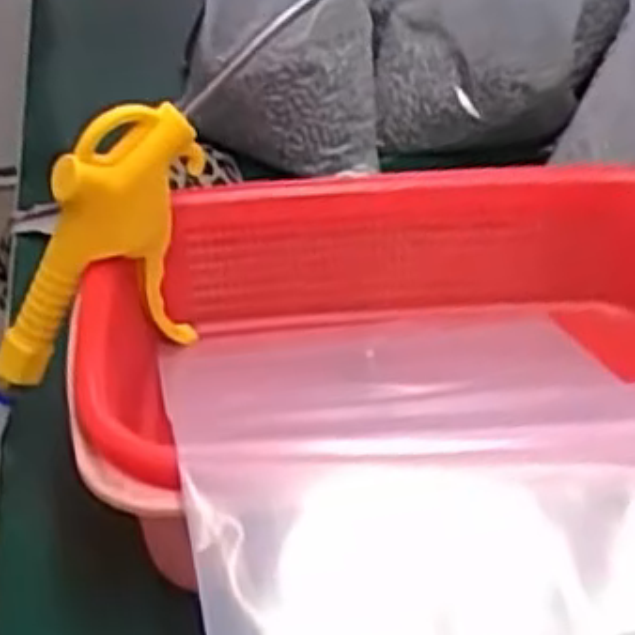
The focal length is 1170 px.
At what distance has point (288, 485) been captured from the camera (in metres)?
0.397

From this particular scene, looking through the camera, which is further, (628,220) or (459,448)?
(628,220)

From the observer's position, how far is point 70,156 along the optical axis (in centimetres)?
47.1

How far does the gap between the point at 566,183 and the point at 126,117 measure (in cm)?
22.1

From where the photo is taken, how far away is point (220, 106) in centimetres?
73.4

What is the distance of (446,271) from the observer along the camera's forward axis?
23.29 inches

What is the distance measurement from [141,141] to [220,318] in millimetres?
127

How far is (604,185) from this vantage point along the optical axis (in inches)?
22.39

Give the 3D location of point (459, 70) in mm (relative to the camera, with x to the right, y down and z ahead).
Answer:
(90, -158, 754)

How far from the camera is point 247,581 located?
374 mm

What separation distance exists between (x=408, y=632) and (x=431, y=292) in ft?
0.828

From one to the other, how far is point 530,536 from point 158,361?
0.235 meters

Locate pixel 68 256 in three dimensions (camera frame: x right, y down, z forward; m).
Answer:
(-0.108, -0.026, 0.501)

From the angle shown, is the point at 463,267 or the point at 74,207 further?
the point at 463,267

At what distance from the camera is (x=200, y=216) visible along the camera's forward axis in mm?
562

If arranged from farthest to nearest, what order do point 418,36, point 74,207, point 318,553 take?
point 418,36, point 74,207, point 318,553

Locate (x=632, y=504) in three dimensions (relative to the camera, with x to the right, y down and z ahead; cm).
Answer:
(10.3, 6.1, 39.3)

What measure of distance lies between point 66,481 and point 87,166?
0.509ft

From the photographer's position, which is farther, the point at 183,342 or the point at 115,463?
the point at 183,342

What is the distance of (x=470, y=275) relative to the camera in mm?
593

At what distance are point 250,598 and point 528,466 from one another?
0.344 feet

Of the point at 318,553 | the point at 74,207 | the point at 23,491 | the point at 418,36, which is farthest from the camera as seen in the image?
the point at 418,36

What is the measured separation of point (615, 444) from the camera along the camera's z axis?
1.353 feet
